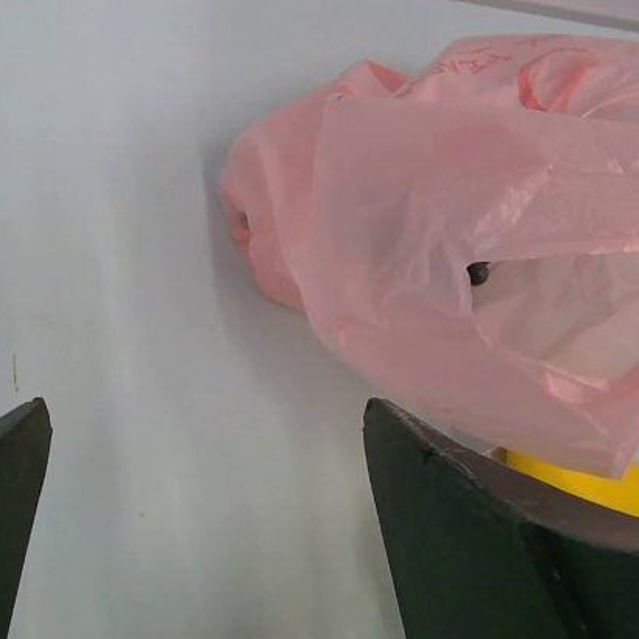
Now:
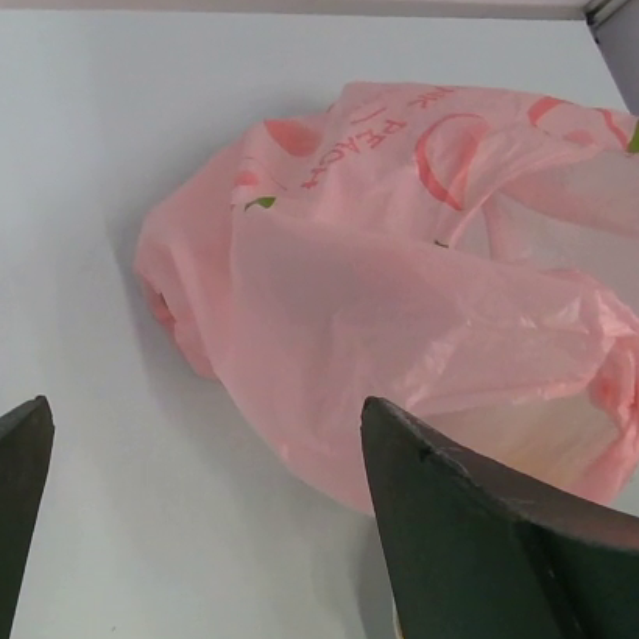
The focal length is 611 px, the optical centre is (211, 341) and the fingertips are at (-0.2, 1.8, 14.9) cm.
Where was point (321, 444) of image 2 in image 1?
[381, 319]
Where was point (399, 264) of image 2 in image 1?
[486, 123]
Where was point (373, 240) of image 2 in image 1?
[463, 109]
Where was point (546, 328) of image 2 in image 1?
[635, 174]
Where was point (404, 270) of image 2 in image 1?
[490, 128]
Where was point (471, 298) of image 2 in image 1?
[556, 144]
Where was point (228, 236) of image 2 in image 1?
[316, 135]
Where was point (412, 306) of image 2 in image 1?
[492, 159]
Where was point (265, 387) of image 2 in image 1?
[332, 271]
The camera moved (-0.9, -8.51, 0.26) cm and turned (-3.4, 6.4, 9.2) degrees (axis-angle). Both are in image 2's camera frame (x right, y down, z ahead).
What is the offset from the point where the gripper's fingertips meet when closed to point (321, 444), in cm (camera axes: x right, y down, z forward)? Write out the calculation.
In image 1: (381, 319)
Lens distortion: small
Without the rotation = (381, 319) rotated by (3.4, -6.4, -9.2) degrees = (302, 263)
Shift in y = 263 - 444 = -181 px
Pixels from centre = 263 - 341 = -78 px
Depth = (focal length * move down - pixels from centre * move ahead) / shift = (611 * (-8.51) - (-78) * 0.26) / (-181) = (-5199.61 - (-20.28)) / (-181) = -5179.33 / (-181) = 28.6 cm
Right of the camera = (x - centre x) * depth / focal length = (321 - 211) * 28.6 / 611 = 5.1 cm
Down from the camera = (y - centre y) * depth / focal length = (444 - 341) * 28.6 / 611 = 4.8 cm
From the fingertips = (right, down, depth) - fingertips = (5.1, 4.8, 28.6) - (-0.2, 1.8, 14.9) = (5.3, 3.0, 13.7) cm
Between the fingers? no
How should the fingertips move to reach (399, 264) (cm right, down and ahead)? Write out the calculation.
In image 1: (486, 123)
Lens distortion: small
Without the rotation = (486, 123) rotated by (3.4, -6.4, -9.2) degrees = (374, 55)
Shift in y = 55 - 264 = -209 px
Pixels from centre = 55 - 341 = -286 px
Depth = (focal length * move down - pixels from centre * move ahead) / shift = (611 * (-8.51) - (-286) * 0.26) / (-209) = (-5199.61 - (-74.36)) / (-209) = -5125.25 / (-209) = 24.5 cm
Right of the camera = (x - centre x) * depth / focal length = (399 - 211) * 24.5 / 611 = 7.5 cm
Down from the camera = (y - centre y) * depth / focal length = (264 - 341) * 24.5 / 611 = -3.1 cm
From the fingertips = (right, down, depth) - fingertips = (7.5, -3.1, 24.5) - (-0.2, 1.8, 14.9) = (7.7, -4.9, 9.6) cm
Between the fingers? no
